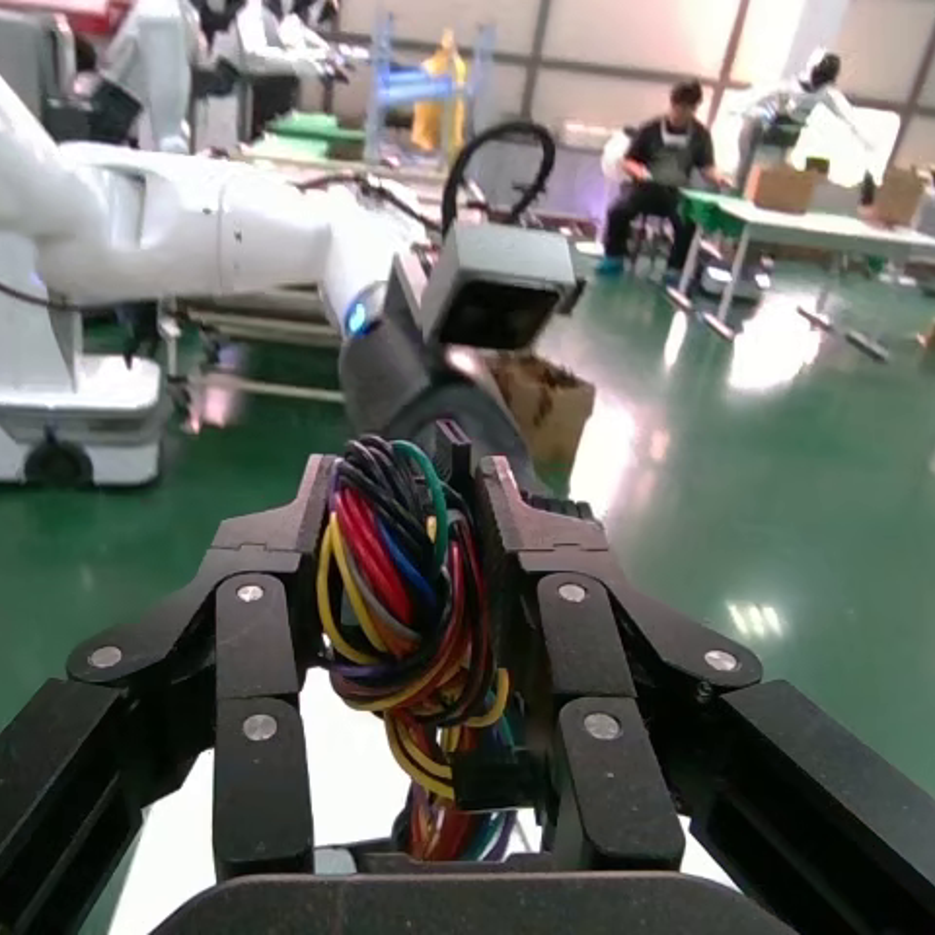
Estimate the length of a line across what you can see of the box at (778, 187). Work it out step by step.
Actual size ≈ 40.0 cm
Edges: (748, 181), (813, 194)
Apparent size = √((813 - 748)² + (194 - 181)²) = 66 px
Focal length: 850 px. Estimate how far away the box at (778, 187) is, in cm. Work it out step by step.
Distance from the camera = focal length × actual size / apparent size = 850 × 40.0 / 66 = 515.2 cm
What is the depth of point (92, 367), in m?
2.75
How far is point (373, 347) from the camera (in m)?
0.41
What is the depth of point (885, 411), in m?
4.06
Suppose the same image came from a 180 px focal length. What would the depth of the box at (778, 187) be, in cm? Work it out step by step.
Distance from the camera = focal length × actual size / apparent size = 180 × 40.0 / 66 = 109.1 cm
